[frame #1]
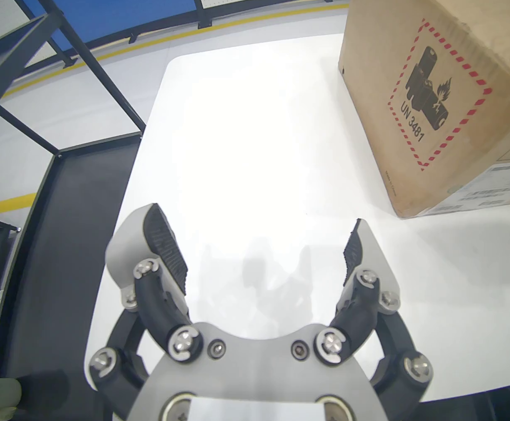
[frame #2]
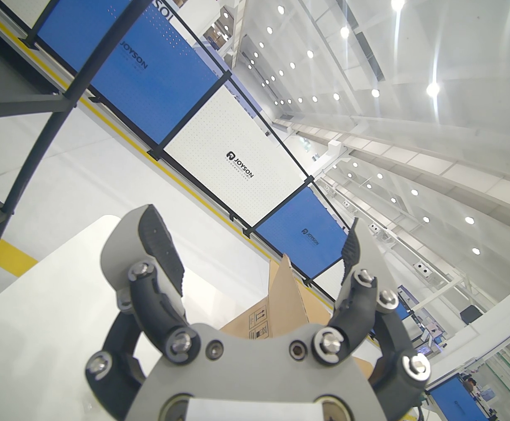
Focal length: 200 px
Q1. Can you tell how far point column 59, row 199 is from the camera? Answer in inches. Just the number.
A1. 40.0

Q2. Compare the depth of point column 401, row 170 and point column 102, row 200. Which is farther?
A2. point column 401, row 170

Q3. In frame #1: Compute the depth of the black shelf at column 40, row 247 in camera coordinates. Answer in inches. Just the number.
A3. 20.7

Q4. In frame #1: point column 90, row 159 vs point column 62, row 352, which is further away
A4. point column 90, row 159

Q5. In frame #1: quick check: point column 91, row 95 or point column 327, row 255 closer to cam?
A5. point column 327, row 255

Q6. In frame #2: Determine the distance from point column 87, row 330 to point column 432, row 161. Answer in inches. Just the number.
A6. 416.3

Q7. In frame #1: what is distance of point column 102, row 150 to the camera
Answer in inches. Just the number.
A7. 25.7

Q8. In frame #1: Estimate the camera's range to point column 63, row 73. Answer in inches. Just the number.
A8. 69.7

